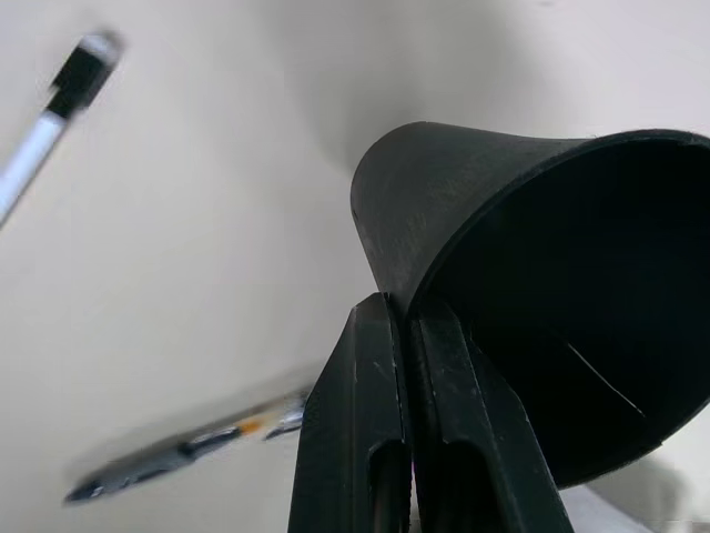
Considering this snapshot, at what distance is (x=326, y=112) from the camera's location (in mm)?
208

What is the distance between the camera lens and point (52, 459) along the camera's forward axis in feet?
0.626

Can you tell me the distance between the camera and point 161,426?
0.656ft

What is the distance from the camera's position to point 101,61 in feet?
0.604

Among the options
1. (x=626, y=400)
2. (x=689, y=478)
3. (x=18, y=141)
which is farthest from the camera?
(x=689, y=478)

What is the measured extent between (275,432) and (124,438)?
6.8 centimetres

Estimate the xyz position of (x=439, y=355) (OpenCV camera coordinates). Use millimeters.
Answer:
(13, 14, 69)

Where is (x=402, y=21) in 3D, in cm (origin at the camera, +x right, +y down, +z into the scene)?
(2.3, -12.3, 21.5)

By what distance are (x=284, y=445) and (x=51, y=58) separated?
0.203 meters

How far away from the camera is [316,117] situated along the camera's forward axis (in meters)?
0.207

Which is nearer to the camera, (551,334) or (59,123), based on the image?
(551,334)

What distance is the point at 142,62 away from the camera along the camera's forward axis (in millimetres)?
192

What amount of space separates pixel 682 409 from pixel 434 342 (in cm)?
7.0

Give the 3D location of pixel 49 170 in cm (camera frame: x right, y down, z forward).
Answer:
(-13.4, -4.3, 18.7)

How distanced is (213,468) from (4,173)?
0.520 ft

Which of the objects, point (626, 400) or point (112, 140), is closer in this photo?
point (626, 400)

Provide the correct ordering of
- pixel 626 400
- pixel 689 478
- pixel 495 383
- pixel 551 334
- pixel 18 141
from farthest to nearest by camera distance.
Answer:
pixel 689 478 → pixel 18 141 → pixel 551 334 → pixel 626 400 → pixel 495 383

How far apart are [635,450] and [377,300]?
0.229ft

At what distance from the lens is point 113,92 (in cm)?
19.0

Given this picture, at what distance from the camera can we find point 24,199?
186 mm

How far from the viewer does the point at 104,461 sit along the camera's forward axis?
0.640 feet

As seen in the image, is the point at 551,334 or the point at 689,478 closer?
the point at 551,334

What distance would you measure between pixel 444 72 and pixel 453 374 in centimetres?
19.6
